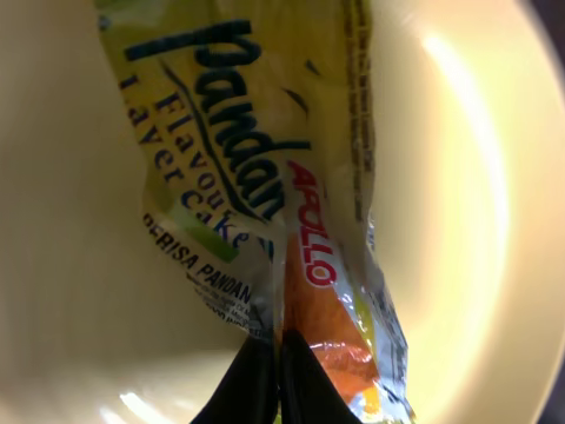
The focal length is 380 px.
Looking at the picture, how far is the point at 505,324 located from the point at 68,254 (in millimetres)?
128

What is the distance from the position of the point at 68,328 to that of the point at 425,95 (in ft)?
0.337

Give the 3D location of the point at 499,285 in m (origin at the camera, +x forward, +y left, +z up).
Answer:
(0.121, -0.068, -0.023)

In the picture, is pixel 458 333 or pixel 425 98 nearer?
pixel 425 98

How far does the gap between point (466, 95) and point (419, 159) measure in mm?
20

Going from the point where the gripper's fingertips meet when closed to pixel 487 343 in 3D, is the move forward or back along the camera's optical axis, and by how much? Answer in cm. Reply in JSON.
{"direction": "forward", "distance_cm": 2.8}

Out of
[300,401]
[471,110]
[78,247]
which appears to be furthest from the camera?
[471,110]

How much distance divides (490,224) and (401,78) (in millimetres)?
54

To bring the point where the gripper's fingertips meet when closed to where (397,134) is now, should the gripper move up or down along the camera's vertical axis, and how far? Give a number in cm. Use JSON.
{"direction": "up", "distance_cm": 5.4}

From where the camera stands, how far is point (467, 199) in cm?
11.3

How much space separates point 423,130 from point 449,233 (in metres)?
0.033

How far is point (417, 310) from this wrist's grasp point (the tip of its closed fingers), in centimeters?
5.0

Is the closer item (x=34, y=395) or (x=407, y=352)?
(x=34, y=395)

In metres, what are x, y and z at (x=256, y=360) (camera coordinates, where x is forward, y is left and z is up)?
(0.075, 0.005, -0.029)

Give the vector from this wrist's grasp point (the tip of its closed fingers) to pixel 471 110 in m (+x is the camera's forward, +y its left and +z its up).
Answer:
(0.009, -0.055, 0.061)

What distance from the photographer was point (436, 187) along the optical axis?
0.109 metres

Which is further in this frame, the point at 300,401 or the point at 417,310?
the point at 417,310

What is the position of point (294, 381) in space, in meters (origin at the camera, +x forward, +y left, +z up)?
(0.067, -0.002, -0.030)

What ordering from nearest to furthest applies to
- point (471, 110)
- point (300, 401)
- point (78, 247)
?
point (300, 401) → point (78, 247) → point (471, 110)

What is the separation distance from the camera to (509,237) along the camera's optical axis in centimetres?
11.8

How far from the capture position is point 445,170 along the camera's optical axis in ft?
0.355

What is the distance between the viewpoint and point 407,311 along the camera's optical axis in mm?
116

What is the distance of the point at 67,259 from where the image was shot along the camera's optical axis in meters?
0.081

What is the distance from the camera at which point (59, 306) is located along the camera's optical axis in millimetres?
82

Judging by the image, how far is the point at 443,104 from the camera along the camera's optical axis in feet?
0.334

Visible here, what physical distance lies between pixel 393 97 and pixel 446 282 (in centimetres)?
5.9

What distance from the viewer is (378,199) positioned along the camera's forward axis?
0.337ft
